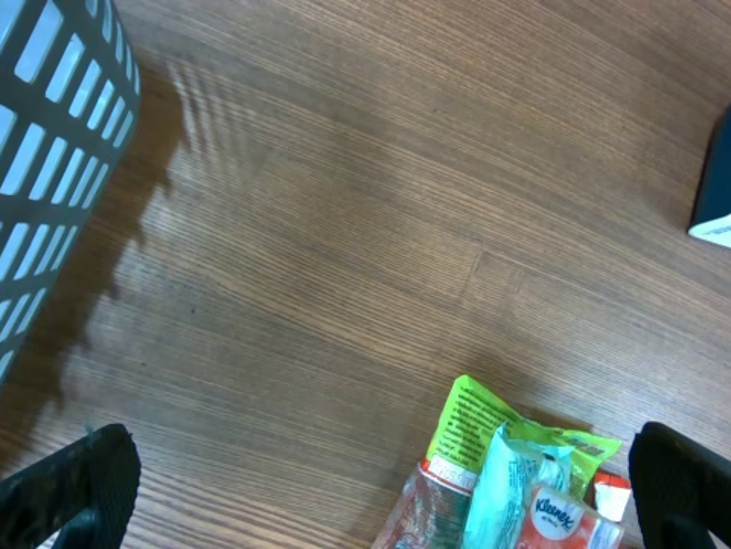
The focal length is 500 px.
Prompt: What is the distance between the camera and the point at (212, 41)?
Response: About 32.4 centimeters.

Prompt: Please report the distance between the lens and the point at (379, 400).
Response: 34.6 centimeters.

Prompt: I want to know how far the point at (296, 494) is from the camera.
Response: Approximately 33.9 centimeters.

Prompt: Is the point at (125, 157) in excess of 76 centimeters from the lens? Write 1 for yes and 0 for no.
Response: 0

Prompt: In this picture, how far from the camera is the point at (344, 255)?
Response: It's 34.0 centimeters away.

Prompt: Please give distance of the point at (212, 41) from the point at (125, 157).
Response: Approximately 9.3 centimeters.

